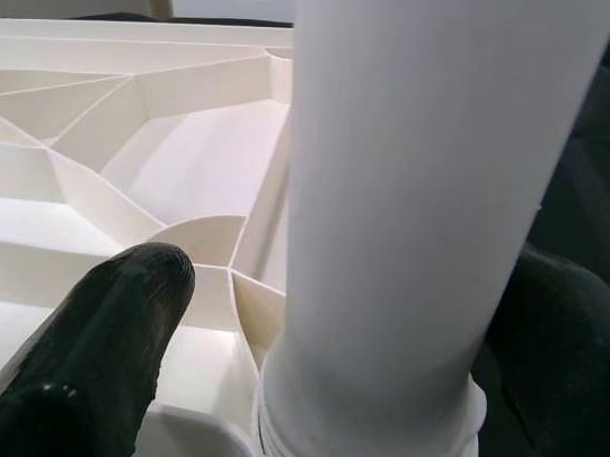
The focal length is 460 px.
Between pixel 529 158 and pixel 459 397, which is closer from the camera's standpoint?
pixel 529 158

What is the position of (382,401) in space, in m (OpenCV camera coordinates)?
(0.012, 0.026, 0.072)

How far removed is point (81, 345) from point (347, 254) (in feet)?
0.122

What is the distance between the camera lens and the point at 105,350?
0.061 meters

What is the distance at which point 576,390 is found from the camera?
0.220 feet

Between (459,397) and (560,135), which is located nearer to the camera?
(560,135)

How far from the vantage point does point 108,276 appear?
7.2 cm

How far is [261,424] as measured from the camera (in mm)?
89

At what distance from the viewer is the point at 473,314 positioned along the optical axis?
0.209 feet

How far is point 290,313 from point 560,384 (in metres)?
0.042

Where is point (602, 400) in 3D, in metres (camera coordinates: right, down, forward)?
(0.040, 0.023, 0.064)

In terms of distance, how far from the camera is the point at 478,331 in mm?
69

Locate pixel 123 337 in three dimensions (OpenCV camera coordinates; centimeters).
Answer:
(-2.6, 1.5, 6.4)

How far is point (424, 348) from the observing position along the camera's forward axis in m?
0.065

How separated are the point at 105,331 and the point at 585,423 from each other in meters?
0.067

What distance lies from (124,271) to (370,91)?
48mm

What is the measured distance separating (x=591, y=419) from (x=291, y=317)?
45 millimetres

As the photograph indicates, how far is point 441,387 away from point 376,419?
0.037 ft

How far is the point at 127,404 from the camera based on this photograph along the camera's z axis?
0.063 meters

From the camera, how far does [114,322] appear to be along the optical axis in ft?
0.210
